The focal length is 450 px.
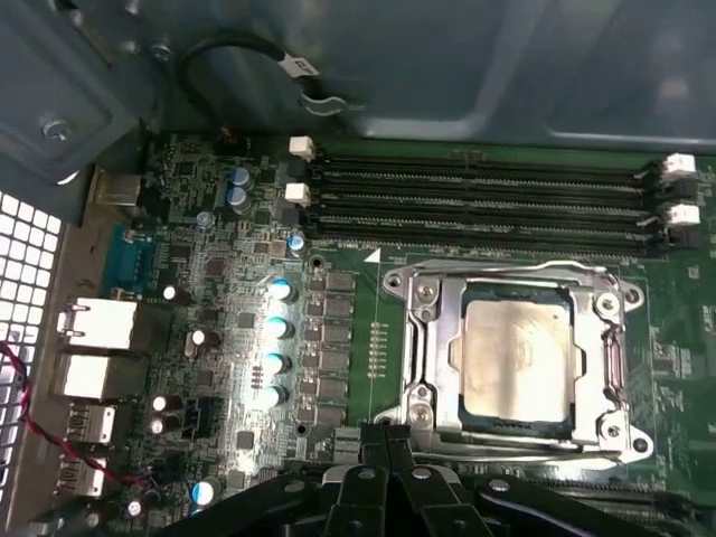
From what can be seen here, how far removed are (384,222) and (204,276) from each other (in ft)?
0.256

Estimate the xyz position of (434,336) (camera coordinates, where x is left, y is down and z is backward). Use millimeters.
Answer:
(-30, 24, -170)

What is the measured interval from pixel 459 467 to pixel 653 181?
13.5 cm

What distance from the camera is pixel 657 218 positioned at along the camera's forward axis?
17.0 centimetres

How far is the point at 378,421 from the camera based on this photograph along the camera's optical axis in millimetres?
166

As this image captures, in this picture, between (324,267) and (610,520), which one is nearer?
(610,520)

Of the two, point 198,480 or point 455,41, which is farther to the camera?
point 198,480

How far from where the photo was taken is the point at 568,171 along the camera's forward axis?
0.184 metres

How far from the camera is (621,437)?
0.523 feet

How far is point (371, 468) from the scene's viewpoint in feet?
0.388

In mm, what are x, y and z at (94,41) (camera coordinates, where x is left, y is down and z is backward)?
(72, -64, -122)

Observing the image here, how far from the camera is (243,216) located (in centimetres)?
18.9

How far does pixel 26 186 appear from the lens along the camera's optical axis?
137 mm

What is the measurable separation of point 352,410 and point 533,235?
100 millimetres

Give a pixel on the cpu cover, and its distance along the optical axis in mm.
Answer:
(610,337), 166 mm

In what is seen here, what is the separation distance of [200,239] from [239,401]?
0.069 meters

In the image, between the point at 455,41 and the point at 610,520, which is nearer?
the point at 610,520

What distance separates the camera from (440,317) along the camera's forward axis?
17.1 cm
